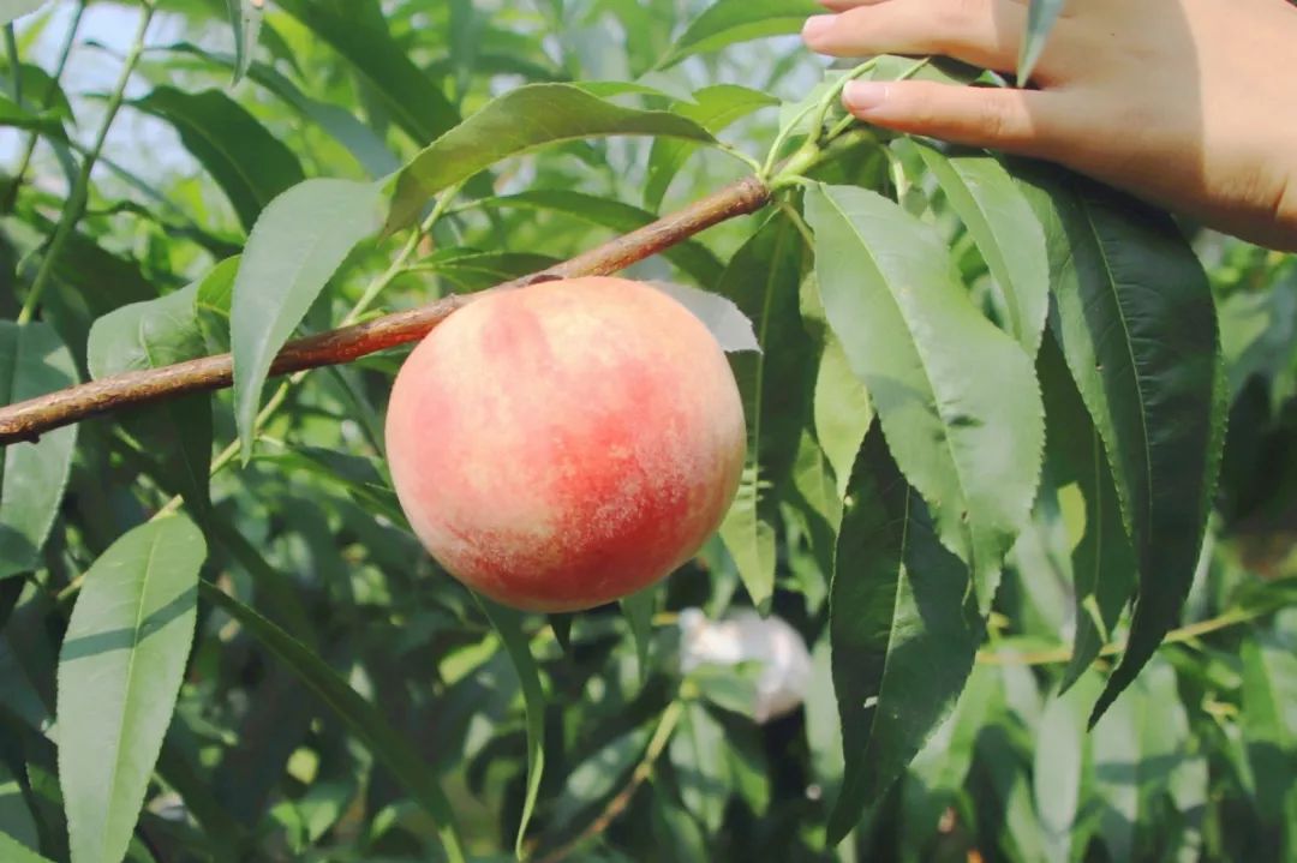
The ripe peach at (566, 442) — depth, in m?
Approx. 0.405 m.
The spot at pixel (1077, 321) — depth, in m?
Approx. 0.448 m.
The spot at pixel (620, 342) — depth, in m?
Approx. 0.414 m.
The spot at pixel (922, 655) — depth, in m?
Approx. 0.461 m.
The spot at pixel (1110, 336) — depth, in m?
Approx. 0.448 m.
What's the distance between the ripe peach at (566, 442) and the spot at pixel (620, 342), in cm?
Approx. 2.6 cm.
